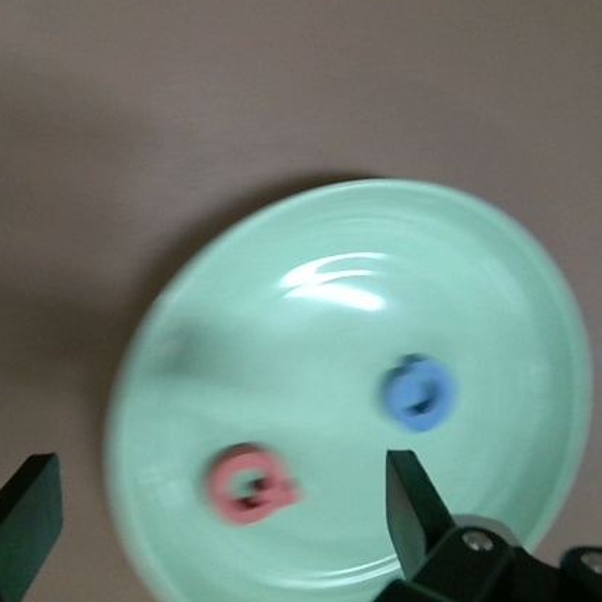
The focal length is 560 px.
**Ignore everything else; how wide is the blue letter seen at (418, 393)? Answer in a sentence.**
The blue letter seen at (418, 393) is approximately 3.2 cm in width.

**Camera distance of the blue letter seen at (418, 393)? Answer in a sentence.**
Looking through the camera, the blue letter seen at (418, 393) is about 24.2 cm away.

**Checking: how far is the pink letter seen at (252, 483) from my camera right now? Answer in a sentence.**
From where the picture was taken, the pink letter seen at (252, 483) is about 22.9 cm away.

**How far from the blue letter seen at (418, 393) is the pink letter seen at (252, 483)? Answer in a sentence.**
The 3D distance between the pink letter seen at (252, 483) and the blue letter seen at (418, 393) comes to 8.1 cm.

